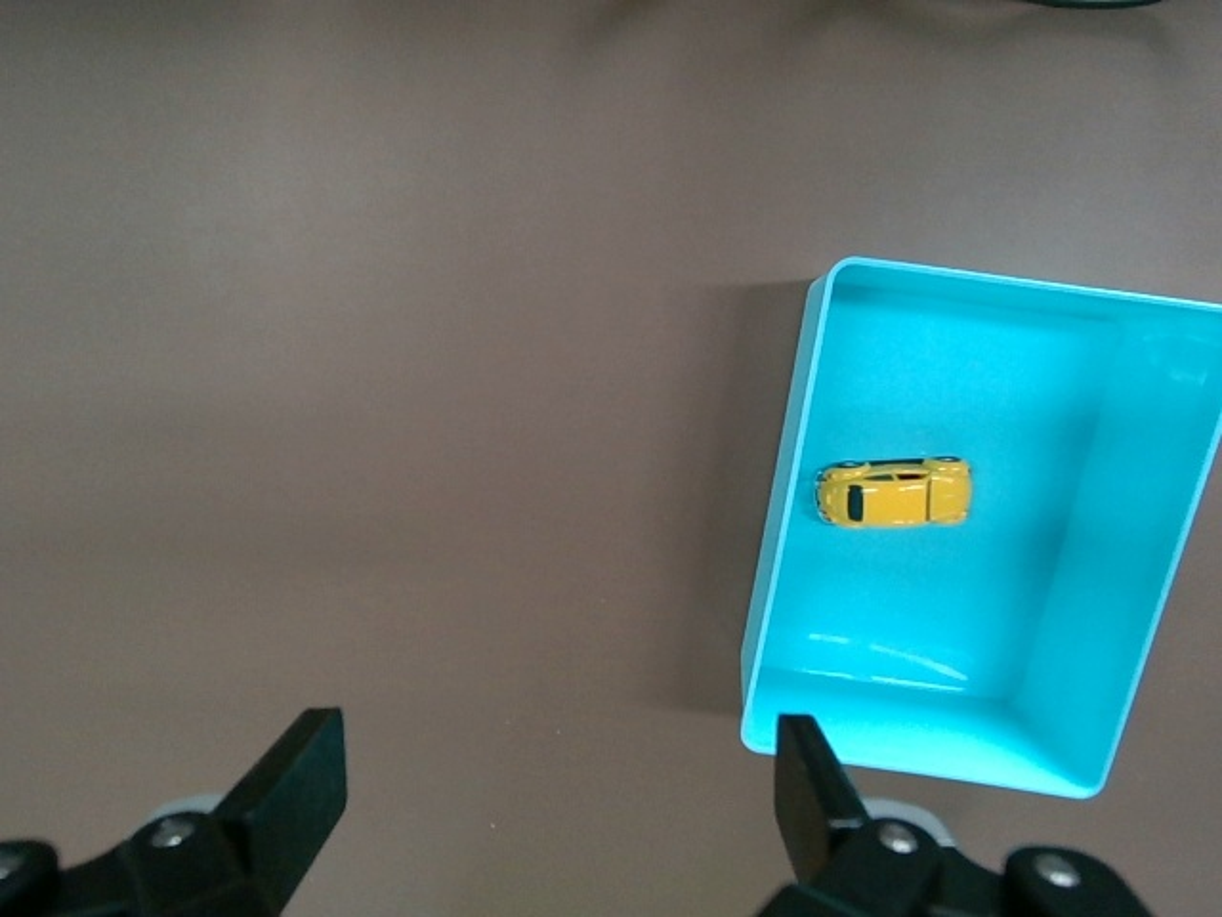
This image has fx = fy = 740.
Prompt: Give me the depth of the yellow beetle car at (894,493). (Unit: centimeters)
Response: I'd say 51.1 cm.

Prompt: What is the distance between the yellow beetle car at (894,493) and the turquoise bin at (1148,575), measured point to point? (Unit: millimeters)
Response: About 157 mm, straight-line.

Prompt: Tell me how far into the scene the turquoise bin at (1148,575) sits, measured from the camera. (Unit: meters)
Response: About 0.455 m from the camera.

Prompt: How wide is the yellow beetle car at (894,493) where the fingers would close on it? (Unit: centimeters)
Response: Around 4.4 cm across.

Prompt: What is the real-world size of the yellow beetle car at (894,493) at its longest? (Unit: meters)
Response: I'd say 0.105 m.

